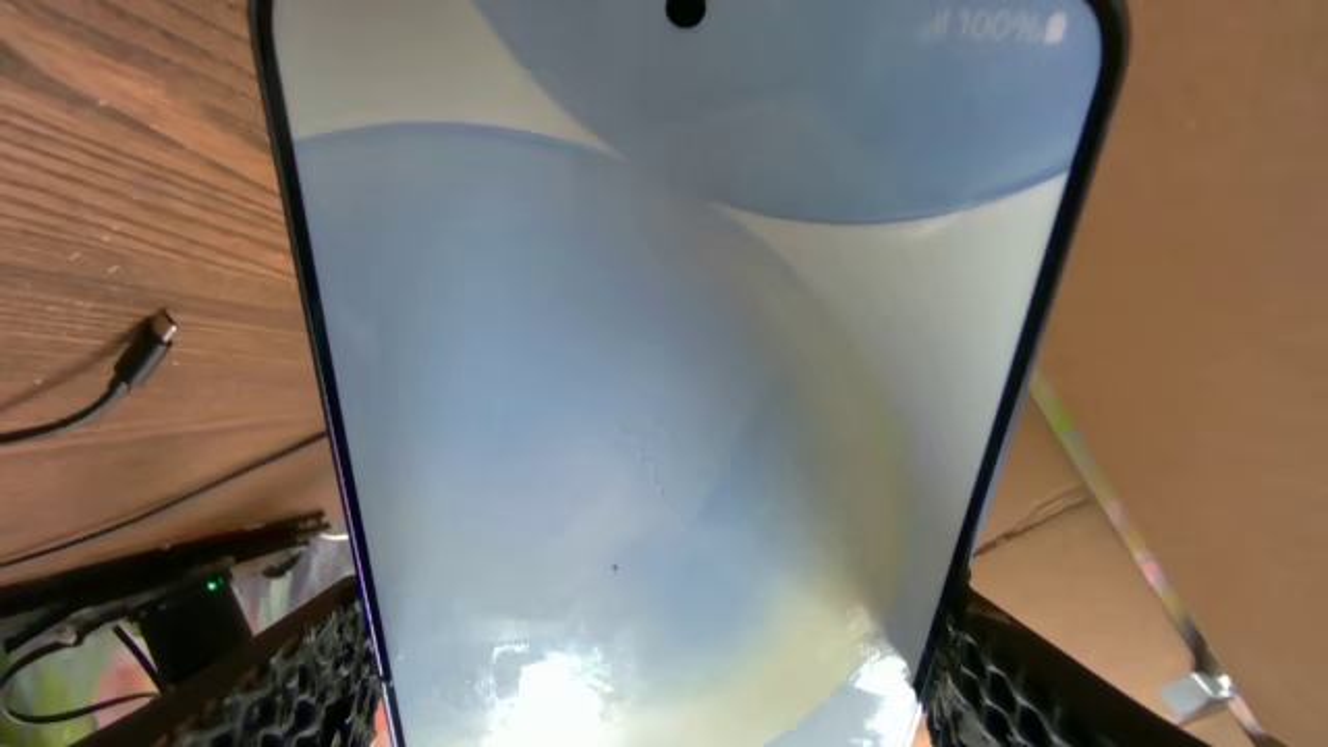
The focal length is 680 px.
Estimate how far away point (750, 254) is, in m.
0.068
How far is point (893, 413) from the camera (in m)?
0.074
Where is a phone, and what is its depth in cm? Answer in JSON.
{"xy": [685, 218], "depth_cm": 6.7}
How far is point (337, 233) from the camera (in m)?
0.067
